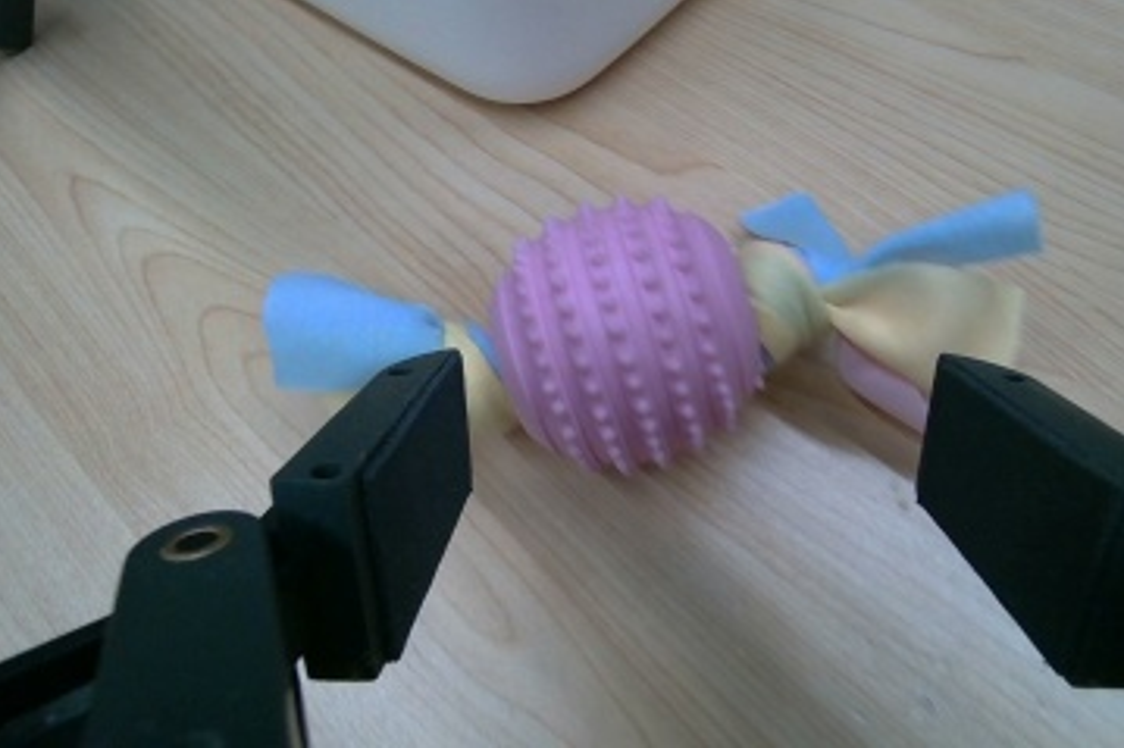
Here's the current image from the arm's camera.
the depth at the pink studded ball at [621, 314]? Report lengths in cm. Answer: It's about 12.2cm away.
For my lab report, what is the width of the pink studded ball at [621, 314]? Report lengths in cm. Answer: Roughly 4.8cm.
